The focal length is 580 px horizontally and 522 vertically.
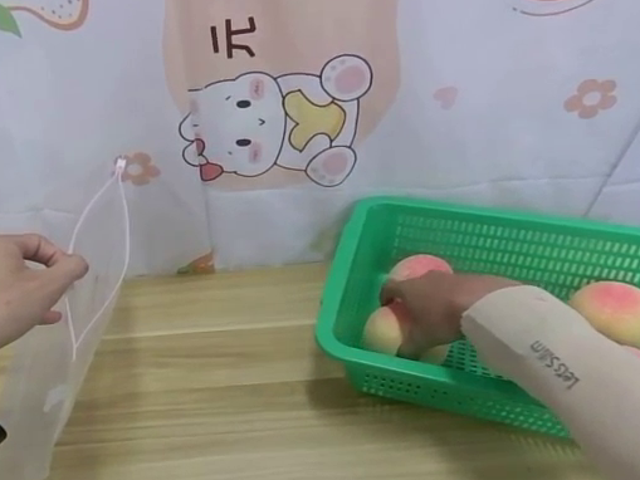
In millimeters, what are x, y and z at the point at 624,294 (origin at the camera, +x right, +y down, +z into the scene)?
(282, 58, 614)

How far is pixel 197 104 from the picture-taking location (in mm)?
575

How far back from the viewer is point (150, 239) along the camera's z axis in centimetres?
66.4

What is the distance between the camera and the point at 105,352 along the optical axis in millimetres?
612

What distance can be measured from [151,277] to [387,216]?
0.297 m

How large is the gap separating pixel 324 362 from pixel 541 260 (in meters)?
0.276

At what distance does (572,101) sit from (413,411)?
381 millimetres

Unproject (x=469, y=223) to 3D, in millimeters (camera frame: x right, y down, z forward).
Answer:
(164, -20, 700)

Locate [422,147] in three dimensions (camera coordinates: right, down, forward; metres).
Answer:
(0.106, -0.110, 0.658)

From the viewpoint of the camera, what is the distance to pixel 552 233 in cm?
69.1

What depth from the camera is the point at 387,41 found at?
557 mm

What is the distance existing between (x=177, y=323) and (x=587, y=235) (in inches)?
17.92

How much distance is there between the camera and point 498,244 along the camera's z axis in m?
0.704

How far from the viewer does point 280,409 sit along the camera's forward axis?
57.0 cm

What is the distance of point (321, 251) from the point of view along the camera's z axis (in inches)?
28.84

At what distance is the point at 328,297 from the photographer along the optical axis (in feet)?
1.827
